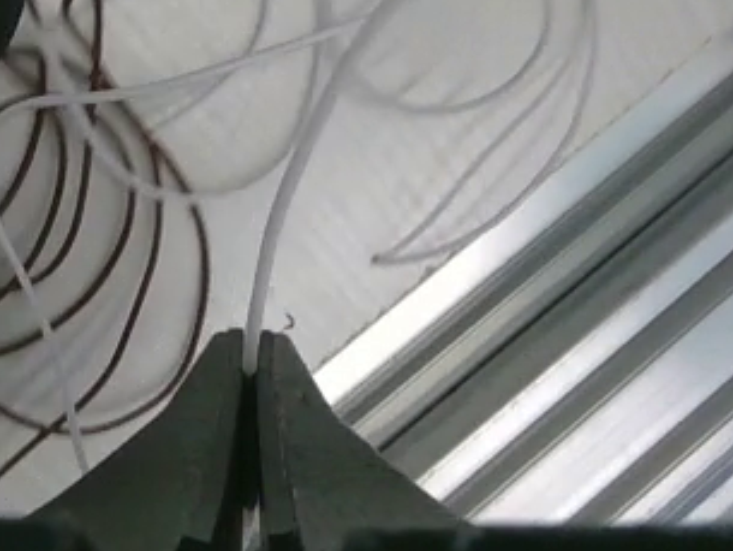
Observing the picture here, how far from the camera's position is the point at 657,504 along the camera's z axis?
10.73 inches

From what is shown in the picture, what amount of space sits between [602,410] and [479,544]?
0.237 metres

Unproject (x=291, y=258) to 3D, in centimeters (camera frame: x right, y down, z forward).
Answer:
(-1.8, -0.4, 22.8)

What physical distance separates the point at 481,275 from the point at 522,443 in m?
0.047

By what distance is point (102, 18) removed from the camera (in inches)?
8.02

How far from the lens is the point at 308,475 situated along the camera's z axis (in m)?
0.089

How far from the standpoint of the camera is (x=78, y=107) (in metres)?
0.205

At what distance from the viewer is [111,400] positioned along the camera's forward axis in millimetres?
220

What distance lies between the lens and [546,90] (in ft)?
0.793

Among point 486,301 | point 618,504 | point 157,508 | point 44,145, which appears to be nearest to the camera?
point 157,508

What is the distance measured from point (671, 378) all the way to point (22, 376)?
0.562 ft

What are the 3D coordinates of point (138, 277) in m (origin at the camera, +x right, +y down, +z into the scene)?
(-0.054, 0.001, 0.217)

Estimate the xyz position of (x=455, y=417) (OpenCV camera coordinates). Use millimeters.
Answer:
(22, 37, 251)

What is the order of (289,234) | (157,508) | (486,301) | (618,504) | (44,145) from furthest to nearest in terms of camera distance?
(618,504) → (486,301) → (289,234) → (44,145) → (157,508)

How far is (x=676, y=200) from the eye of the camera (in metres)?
0.262

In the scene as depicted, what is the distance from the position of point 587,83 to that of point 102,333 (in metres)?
0.136

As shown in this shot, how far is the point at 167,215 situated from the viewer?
21.6 cm

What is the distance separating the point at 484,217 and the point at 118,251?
0.301ft

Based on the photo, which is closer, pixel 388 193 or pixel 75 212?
pixel 75 212

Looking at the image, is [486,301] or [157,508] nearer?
[157,508]

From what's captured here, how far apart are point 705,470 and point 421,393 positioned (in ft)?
0.289

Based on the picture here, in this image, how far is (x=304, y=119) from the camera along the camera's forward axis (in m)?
0.223

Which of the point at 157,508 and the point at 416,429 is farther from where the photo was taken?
the point at 416,429
